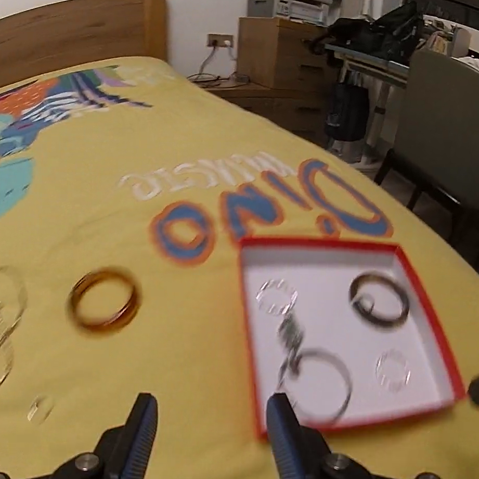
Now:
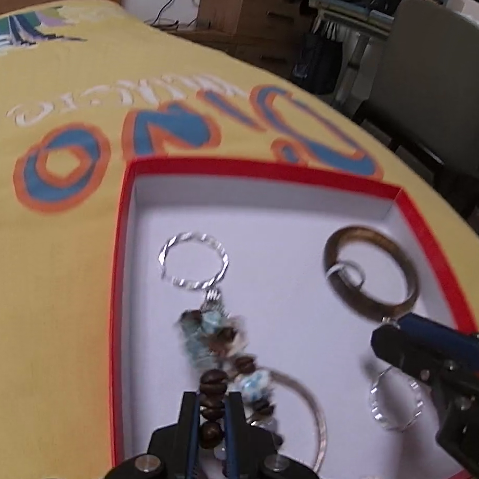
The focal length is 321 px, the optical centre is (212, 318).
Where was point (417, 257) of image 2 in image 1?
[409, 290]
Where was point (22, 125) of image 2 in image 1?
[141, 198]
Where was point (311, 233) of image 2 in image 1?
[342, 277]
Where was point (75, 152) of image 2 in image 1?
[190, 224]
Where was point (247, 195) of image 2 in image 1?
[303, 258]
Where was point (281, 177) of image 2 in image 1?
[323, 246]
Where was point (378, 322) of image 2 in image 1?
[383, 331]
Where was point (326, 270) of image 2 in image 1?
[351, 300]
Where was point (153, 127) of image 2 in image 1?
[240, 209]
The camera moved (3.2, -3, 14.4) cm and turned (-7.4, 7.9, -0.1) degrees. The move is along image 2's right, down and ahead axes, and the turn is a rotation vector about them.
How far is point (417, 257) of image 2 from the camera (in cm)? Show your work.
Match in image 1: (409, 290)
Lens distortion: too large to triangulate
Estimated depth ~ 19.7 cm
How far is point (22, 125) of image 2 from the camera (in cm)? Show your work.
Match in image 1: (141, 198)
Lens distortion: too large to triangulate
Estimated depth ~ 23.6 cm
